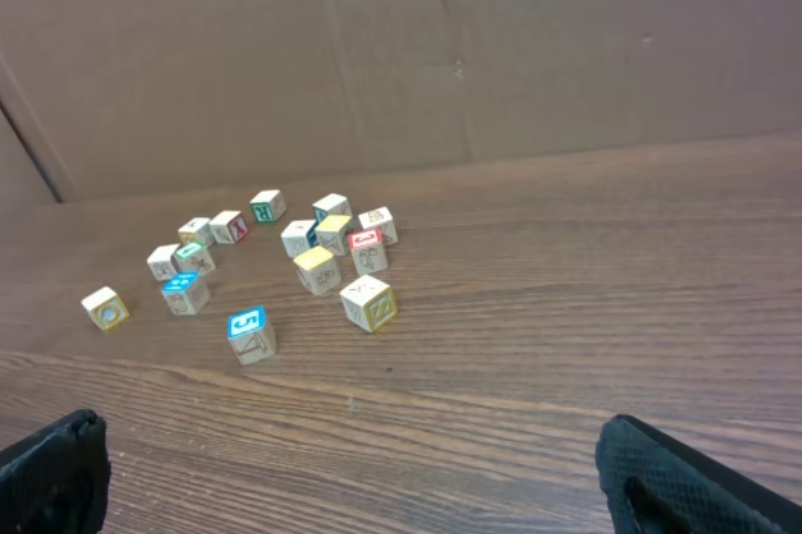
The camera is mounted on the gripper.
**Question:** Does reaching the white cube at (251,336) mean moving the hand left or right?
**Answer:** Left

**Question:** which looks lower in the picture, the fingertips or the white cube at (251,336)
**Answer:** The fingertips

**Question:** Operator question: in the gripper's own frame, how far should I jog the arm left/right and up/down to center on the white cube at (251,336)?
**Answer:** Left: 9.1cm and down: 14.8cm

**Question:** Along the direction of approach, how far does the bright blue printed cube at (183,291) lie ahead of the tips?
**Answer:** 34.5cm

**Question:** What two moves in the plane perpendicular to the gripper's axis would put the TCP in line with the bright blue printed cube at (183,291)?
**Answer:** Left: 17.6cm and down: 15.5cm

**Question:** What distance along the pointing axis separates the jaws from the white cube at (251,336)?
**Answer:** 25.8cm

